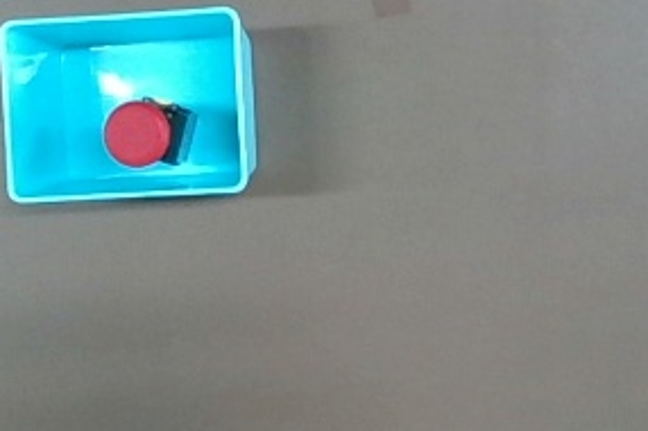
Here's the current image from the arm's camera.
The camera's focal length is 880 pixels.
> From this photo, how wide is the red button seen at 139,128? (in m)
0.038
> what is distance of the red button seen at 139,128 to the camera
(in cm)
49.8
